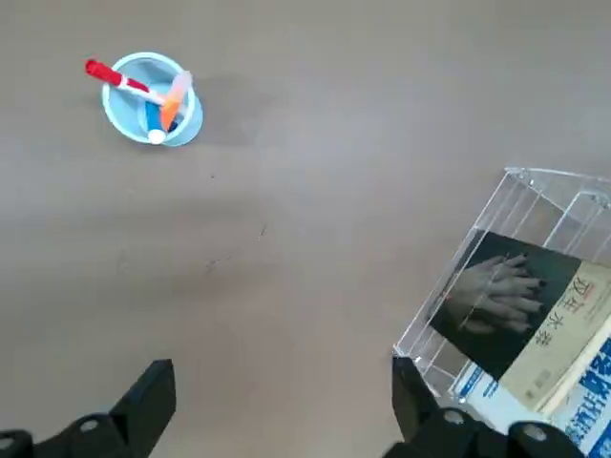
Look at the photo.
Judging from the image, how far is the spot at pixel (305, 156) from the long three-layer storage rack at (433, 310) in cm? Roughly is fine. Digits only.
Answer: 30
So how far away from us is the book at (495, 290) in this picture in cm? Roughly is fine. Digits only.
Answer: 47
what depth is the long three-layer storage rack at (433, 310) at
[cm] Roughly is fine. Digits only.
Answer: 56
